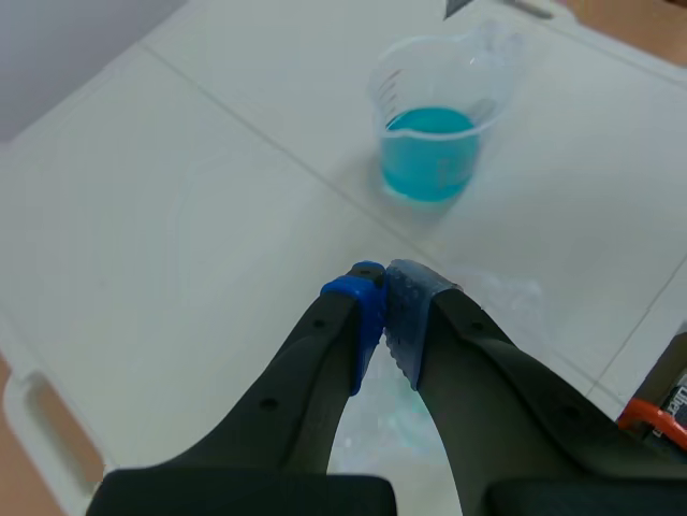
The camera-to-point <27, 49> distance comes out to 49 centimeters.
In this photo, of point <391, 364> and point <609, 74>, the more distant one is point <609, 74>.
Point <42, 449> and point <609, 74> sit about 55 centimeters from each other.
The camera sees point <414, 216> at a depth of 33 centimeters.
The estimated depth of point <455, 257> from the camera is 32 centimeters.
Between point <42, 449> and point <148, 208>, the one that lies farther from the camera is point <148, 208>.
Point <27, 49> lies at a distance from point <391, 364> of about 55 centimeters.
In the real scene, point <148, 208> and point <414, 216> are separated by 23 centimeters, point to point.
